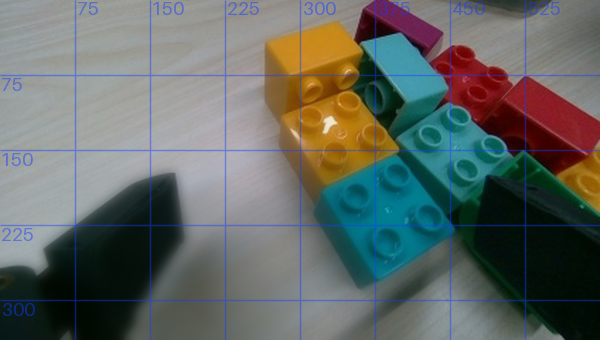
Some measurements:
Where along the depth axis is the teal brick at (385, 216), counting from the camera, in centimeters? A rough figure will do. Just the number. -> 9
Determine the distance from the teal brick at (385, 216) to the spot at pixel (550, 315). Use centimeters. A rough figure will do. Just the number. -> 4
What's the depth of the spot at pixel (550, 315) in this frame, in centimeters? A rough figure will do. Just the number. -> 7
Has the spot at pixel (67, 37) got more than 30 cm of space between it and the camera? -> no
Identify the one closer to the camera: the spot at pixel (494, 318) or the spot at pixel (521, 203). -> spot at pixel (521, 203)
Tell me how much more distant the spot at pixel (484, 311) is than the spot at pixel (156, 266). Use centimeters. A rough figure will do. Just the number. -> 3
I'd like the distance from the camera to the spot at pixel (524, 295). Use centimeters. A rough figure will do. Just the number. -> 7
